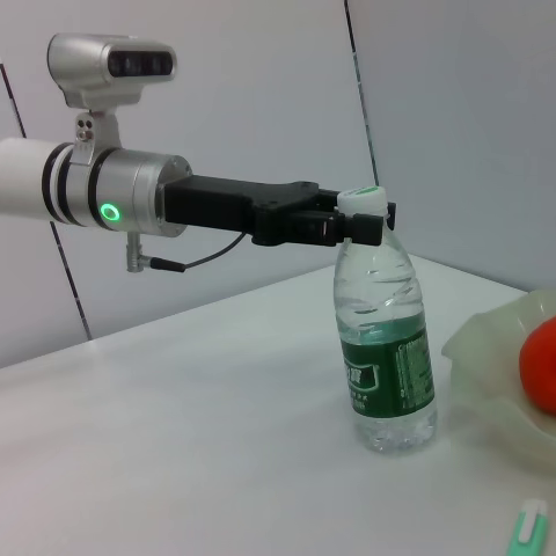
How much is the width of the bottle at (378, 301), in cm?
approx. 5.8cm
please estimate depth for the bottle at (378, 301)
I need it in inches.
approx. 17.9in
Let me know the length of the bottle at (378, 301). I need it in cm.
approx. 14.4cm
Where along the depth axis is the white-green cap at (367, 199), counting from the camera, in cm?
approx. 44.7cm
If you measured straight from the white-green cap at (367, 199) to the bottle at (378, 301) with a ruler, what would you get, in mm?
approx. 66mm
